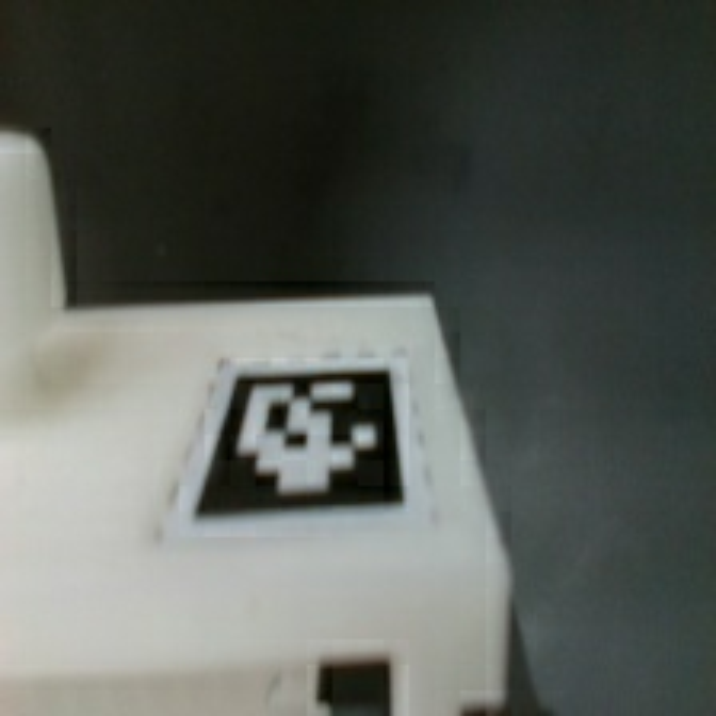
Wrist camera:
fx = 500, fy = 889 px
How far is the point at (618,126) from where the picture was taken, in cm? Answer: 12.2 cm
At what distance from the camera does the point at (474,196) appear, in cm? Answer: 12.6 cm
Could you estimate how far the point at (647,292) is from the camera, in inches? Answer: 5.1 in
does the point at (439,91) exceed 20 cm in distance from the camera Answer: no
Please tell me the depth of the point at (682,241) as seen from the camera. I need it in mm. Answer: 127 mm
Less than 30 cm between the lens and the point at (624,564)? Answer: yes
